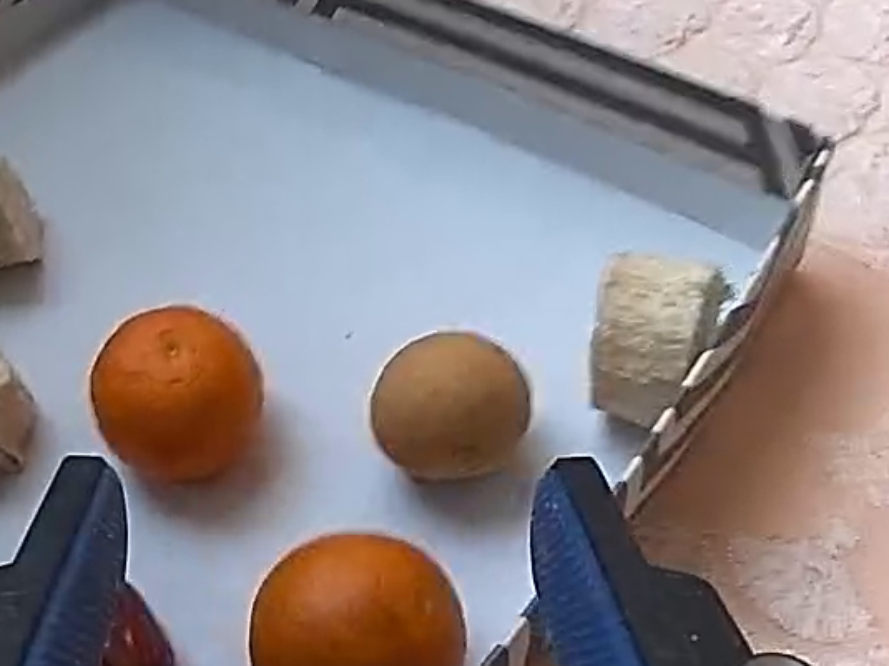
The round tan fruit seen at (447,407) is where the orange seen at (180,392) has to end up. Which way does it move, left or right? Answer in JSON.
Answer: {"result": "right"}
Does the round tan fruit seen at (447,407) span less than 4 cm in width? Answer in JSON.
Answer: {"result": true}
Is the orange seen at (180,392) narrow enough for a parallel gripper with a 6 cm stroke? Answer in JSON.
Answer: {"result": true}
